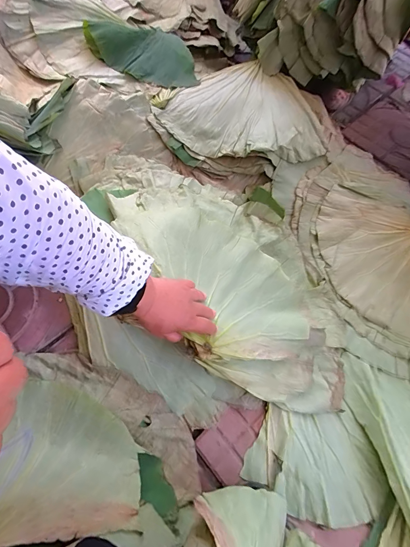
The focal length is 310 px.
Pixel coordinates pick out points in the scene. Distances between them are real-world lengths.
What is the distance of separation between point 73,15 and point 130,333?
3.263ft

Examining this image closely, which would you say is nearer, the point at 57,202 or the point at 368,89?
the point at 57,202

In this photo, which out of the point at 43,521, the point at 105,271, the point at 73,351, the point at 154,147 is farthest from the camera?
the point at 154,147

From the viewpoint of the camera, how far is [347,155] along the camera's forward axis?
952 millimetres

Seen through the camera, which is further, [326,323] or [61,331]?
[326,323]

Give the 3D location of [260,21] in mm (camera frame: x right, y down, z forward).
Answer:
(160, -740, 860)

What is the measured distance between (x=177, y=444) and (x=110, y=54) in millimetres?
1067

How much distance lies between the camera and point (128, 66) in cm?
87.0

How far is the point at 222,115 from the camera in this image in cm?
81.7

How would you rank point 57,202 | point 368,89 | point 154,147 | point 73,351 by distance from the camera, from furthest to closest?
1. point 368,89
2. point 154,147
3. point 73,351
4. point 57,202

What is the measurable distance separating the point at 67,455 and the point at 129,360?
17.5 centimetres

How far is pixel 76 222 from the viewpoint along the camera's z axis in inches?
11.74

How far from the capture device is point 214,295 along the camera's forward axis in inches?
25.35

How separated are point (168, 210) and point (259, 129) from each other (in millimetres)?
345

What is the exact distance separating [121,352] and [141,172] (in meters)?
0.424

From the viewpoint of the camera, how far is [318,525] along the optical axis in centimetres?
60.0

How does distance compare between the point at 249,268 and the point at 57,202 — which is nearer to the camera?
the point at 57,202

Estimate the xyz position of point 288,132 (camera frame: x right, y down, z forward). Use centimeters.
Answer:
(21.2, -37.5, 81.3)

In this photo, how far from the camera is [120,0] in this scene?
1011mm

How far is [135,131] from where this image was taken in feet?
2.519

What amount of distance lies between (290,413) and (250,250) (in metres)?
0.328

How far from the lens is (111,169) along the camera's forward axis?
0.748 m

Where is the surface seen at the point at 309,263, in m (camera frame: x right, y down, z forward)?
(0.239, -0.032, 0.775)
